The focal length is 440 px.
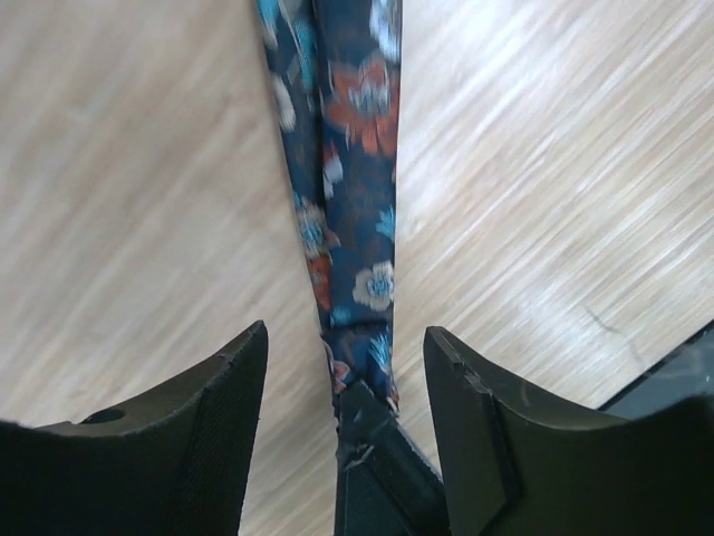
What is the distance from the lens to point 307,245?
0.196 metres

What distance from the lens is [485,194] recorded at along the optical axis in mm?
203

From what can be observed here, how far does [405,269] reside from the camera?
0.704 ft

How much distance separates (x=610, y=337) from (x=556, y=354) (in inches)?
1.34

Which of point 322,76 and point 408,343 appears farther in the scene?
point 408,343

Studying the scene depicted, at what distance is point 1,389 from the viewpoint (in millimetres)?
211

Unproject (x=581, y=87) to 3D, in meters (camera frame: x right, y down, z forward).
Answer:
(0.096, -0.079, 0.187)

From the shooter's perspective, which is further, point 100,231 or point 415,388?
point 415,388

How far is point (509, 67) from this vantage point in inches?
7.03

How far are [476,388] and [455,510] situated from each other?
0.132 ft

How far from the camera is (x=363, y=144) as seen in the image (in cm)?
16.7

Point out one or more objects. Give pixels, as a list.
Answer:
- tie [341, 168]

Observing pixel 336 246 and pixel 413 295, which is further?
pixel 413 295

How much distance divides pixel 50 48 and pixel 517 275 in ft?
0.719

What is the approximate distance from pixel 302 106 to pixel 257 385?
10.4 centimetres

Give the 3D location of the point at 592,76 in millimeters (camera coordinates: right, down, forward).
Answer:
(100, -83, 185)

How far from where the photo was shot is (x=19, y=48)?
0.150 m

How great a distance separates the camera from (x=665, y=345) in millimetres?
266
